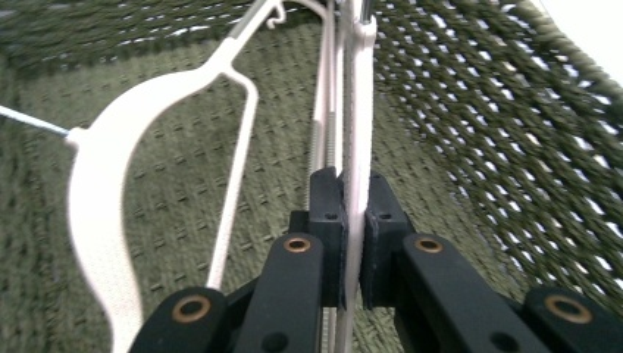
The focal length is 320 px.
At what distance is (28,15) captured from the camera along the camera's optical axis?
0.20 metres

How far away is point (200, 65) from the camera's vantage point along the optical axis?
250 mm

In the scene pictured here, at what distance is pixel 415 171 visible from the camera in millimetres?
233

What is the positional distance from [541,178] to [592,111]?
1.70 inches

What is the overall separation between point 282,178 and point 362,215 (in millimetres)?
136

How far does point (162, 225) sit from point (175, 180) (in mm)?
31

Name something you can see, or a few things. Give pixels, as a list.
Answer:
- cream hanger (360,133)

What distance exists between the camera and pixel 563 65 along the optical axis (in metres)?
0.14

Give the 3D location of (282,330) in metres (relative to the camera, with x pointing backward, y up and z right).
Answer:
(-0.050, -0.024, -0.005)

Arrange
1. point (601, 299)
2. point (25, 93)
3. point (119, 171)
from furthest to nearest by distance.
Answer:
point (25, 93) → point (601, 299) → point (119, 171)

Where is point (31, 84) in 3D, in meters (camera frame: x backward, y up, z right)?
(-0.221, 0.064, -0.196)

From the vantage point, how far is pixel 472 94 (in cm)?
18.8

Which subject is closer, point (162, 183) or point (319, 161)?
point (162, 183)

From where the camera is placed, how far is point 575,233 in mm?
161

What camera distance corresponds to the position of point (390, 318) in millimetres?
185

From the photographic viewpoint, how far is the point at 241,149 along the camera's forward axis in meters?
0.22

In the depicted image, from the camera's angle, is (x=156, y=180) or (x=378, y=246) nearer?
(x=378, y=246)
